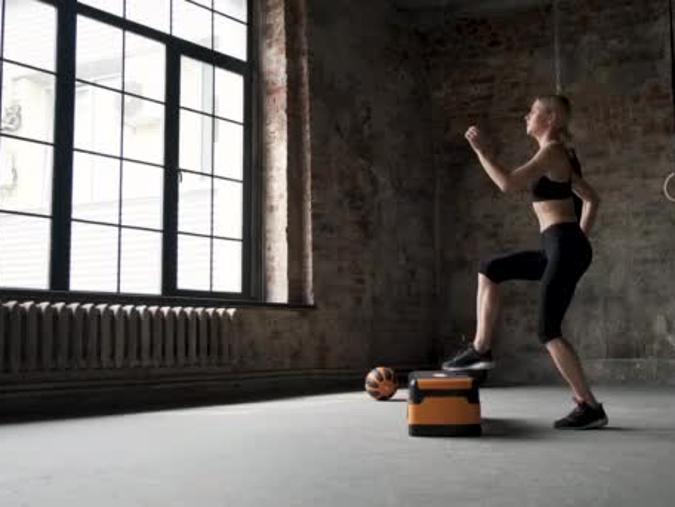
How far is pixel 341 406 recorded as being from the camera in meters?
5.59

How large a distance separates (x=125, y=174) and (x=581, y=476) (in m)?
4.63

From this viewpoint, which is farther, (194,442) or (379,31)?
(379,31)

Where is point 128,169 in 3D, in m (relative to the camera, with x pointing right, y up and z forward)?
(-1.63, 0.65, 6.38)

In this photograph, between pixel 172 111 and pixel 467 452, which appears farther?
pixel 172 111

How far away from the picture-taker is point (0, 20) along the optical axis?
561cm

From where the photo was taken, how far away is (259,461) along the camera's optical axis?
123 inches

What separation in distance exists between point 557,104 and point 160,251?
3.56 m

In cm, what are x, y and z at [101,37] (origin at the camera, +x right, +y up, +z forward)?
(-182, 166, 630)

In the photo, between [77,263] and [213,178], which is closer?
[77,263]

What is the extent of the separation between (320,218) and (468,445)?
448 cm

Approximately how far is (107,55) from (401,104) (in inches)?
149

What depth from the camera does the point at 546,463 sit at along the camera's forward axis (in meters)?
2.95

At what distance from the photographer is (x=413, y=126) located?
30.4ft

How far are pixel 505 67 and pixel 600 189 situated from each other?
1777 mm

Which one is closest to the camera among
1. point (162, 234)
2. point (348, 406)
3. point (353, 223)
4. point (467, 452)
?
point (467, 452)

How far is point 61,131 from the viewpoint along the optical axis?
5.89m

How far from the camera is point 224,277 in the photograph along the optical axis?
7.16m

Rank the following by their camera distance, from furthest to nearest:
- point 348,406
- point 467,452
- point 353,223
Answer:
point 353,223 > point 348,406 > point 467,452

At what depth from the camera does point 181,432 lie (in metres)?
4.15

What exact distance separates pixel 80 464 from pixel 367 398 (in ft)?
11.7

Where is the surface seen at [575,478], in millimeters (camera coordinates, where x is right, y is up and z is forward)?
(780, -736, 2638)

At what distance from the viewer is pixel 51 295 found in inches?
218
